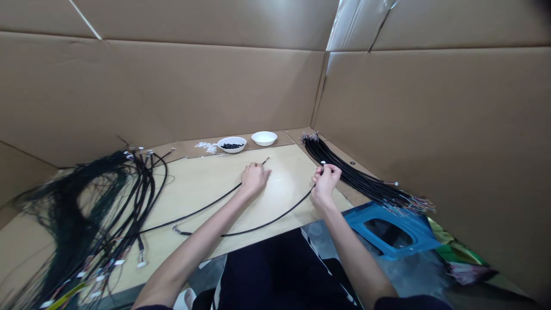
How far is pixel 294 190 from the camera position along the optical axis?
0.458 meters

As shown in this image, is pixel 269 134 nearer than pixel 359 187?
No

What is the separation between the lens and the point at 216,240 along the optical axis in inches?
11.75

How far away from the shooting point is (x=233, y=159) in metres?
0.569

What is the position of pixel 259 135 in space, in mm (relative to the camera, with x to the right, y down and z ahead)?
(-94, -104, 626)

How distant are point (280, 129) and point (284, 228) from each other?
0.648m

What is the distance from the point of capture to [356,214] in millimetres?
913

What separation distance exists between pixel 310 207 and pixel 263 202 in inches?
5.43

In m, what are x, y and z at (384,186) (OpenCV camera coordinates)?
(0.323, 0.137, 0.431)

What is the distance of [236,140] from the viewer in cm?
63.7

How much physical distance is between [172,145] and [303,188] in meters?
0.628

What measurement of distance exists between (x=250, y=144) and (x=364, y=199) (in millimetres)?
515

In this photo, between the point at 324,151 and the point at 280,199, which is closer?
the point at 280,199

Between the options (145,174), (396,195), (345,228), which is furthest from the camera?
(145,174)

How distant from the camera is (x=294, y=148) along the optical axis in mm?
652

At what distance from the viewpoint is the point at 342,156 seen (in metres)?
0.602

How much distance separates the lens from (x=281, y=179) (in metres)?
0.491

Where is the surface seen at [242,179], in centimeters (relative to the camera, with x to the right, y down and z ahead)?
(-11.2, 10.5, 41.4)

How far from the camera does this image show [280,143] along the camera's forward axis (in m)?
0.678

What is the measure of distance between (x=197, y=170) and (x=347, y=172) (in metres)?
0.546

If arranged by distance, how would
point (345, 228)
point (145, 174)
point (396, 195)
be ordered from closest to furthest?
1. point (345, 228)
2. point (396, 195)
3. point (145, 174)

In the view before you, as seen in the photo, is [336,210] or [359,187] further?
[359,187]

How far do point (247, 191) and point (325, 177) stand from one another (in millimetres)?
209
